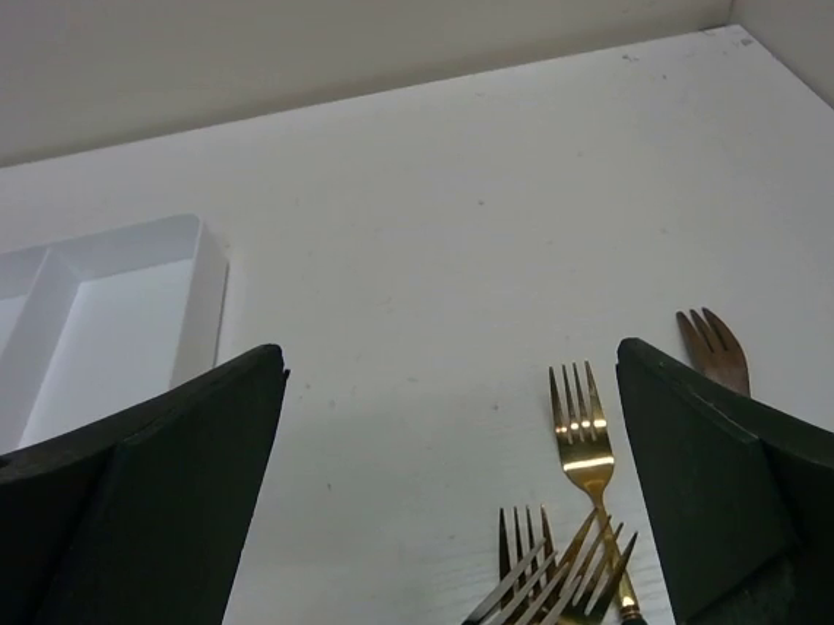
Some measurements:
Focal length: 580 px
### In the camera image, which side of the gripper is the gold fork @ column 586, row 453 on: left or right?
right

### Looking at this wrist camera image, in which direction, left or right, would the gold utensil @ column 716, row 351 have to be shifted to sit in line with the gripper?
left

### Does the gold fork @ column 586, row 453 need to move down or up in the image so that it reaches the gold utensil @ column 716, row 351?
up

